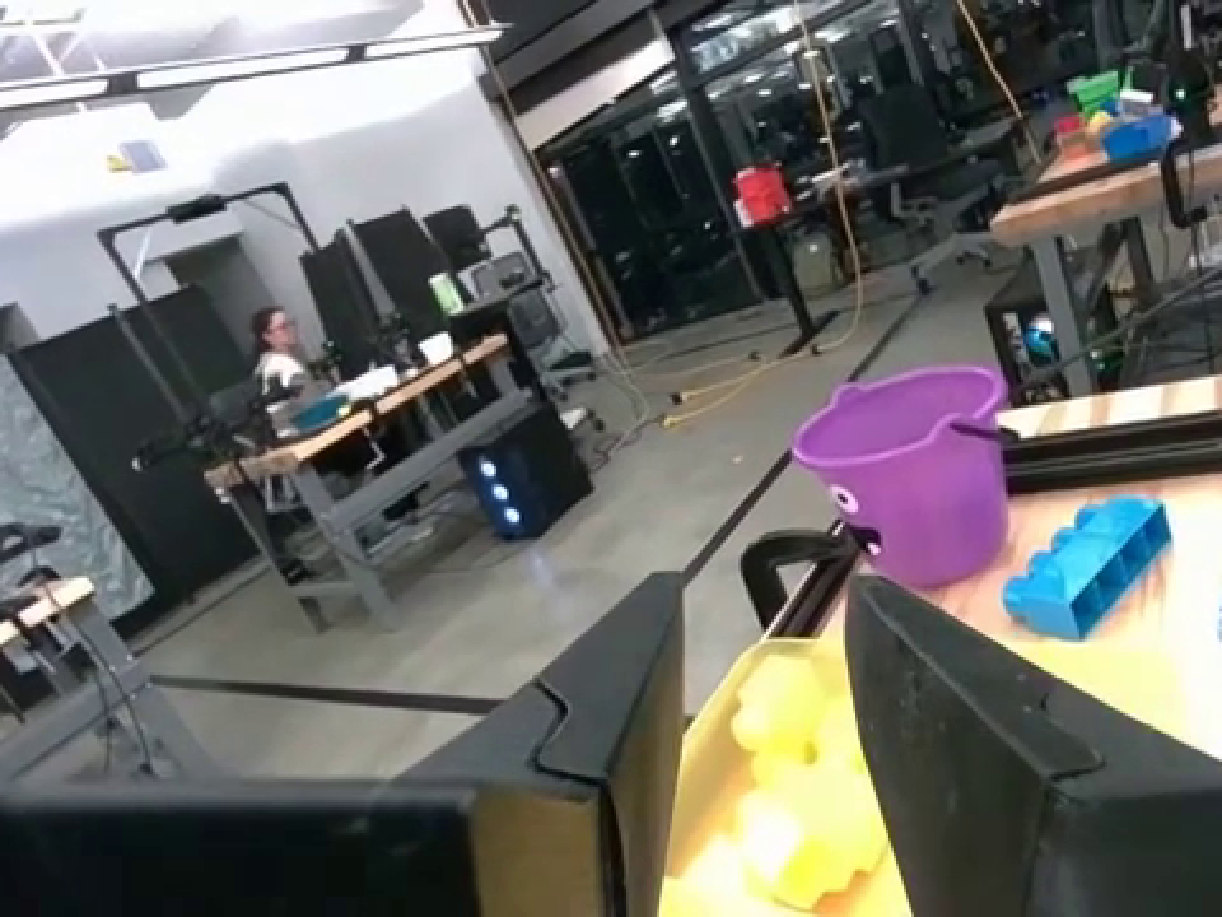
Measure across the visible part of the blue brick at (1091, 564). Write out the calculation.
Physical size ≈ 6.0 cm
Endpoints: (1059, 532), (1122, 595)
Apparent size = sqrt((1122 - 1059)^2 + (595 - 532)^2) = 89 px
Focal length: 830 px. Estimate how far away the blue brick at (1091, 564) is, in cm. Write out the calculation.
Depth = focal length * physical size / apparent size = 830 * 6.0 / 89 = 56.0 cm
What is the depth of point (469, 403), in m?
4.09
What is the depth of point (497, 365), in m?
4.26
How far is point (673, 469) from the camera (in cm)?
397.3
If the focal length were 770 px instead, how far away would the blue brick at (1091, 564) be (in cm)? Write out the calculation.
Depth = focal length * physical size / apparent size = 770 * 6.0 / 89 = 51.9 cm
